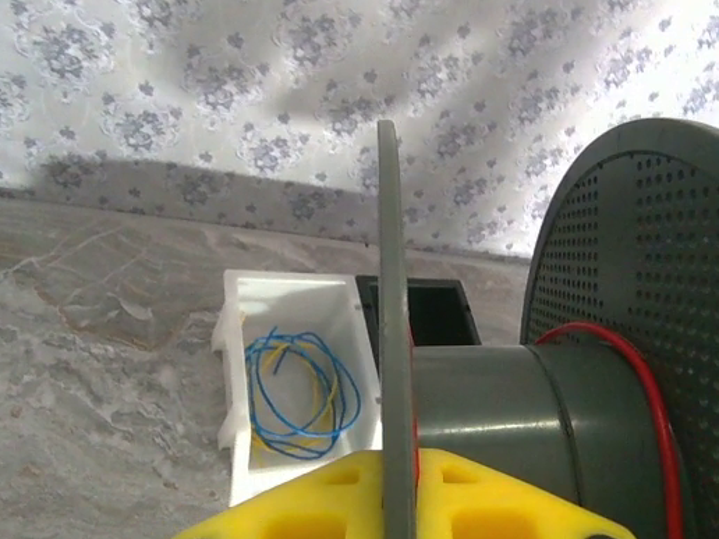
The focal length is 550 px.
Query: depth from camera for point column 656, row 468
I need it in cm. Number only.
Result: 12.0
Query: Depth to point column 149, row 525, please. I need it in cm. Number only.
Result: 41.1
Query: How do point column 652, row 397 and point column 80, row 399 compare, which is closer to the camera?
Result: point column 652, row 397
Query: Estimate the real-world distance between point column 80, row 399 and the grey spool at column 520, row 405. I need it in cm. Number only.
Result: 41.4
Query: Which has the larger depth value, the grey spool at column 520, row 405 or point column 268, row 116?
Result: point column 268, row 116
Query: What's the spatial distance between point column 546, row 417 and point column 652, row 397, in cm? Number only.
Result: 2.6
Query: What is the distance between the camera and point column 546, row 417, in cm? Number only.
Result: 12.7
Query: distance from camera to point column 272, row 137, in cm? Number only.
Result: 52.1
